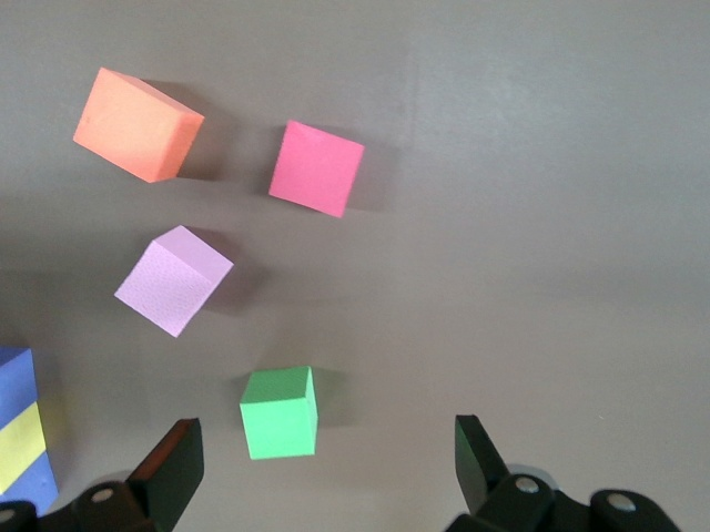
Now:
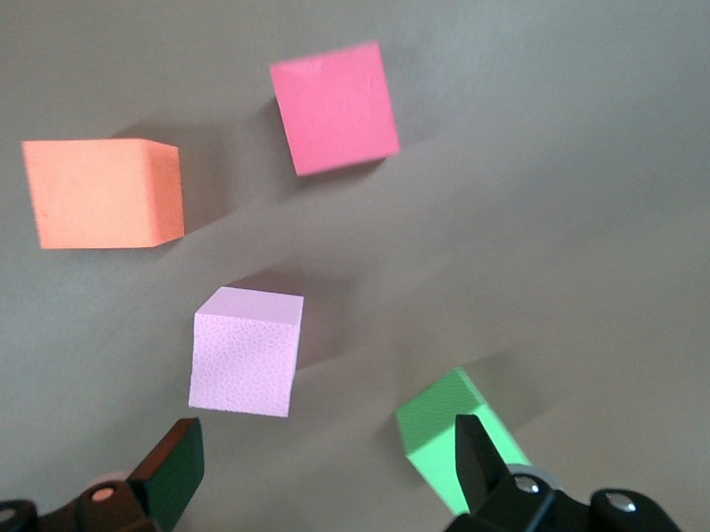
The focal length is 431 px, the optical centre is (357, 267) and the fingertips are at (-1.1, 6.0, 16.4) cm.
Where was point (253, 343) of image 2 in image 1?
[180, 280]
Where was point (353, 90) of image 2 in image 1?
[332, 164]
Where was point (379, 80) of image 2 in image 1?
[352, 169]
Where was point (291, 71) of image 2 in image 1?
[301, 129]
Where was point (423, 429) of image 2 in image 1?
[260, 393]
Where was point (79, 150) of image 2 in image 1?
[136, 95]
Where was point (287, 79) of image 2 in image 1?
[296, 132]
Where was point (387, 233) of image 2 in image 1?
[312, 255]
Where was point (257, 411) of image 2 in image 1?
[158, 323]
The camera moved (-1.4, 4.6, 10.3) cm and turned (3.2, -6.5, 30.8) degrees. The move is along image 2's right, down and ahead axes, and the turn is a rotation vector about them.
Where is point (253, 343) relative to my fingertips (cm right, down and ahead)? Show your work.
Same point in image 1: (180, 280)
Lens distortion: small
Without the rotation = (180, 280) rotated by (-3.2, 6.5, -30.8) degrees = (268, 376)
Shift in y = 376 - 343 = 33 px
Pixels from centre = 376 - 267 = 109 px
Depth = (focal length × move down - pixels from centre × move ahead) / shift = (431 × 4.6 - 109 × 10.3) / 33 = (1982.6 - 1122.7) / 33 = 859.9 / 33 = 26.1 cm
Right of the camera = (x - centre x) × depth / focal length = (253 - 357) × 26.1 / 431 = -6.3 cm
Down from the camera = (y - centre y) × depth / focal length = (343 - 267) × 26.1 / 431 = 4.6 cm
From the fingertips = (right, down, depth) - fingertips = (-6.3, 4.6, 26.1) - (-1.1, 6.0, 16.4) = (-5.2, -1.4, 9.7) cm
Between the fingers? no
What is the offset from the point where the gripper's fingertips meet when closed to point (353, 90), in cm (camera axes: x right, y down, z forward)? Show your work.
Same point in image 1: (332, 164)
Lens distortion: small
Without the rotation = (332, 164) rotated by (-3.2, 6.5, -30.8) degrees = (337, 203)
Shift in y = 203 - 90 = 113 px
Pixels from centre = 203 - 267 = -64 px
Depth = (focal length × move down - pixels from centre × move ahead) / shift = (431 × 4.6 - (-64) × 10.3) / 113 = (1982.6 - (-659.2)) / 113 = 2641.8 / 113 = 23.4 cm
Right of the camera = (x - centre x) × depth / focal length = (353 - 357) × 23.4 / 431 = -0.2 cm
Down from the camera = (y - centre y) × depth / focal length = (90 - 267) × 23.4 / 431 = -9.6 cm
From the fingertips = (right, down, depth) - fingertips = (-0.2, -9.6, 23.4) - (-1.1, 6.0, 16.4) = (0.9, -15.6, 7.0) cm
Between the fingers? no
